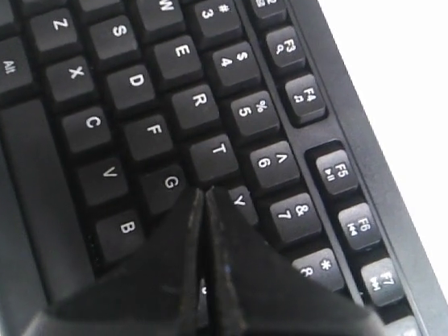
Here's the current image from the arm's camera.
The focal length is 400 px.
How far must I push the gripper forward so the fingertips line up with the keyboard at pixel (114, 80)?
36 millimetres
How far left/right must the TCP travel to sit in line with the keyboard?
Left by 31 millimetres
wrist camera vertical offset from the tool axis to the keyboard
Up by 40 millimetres
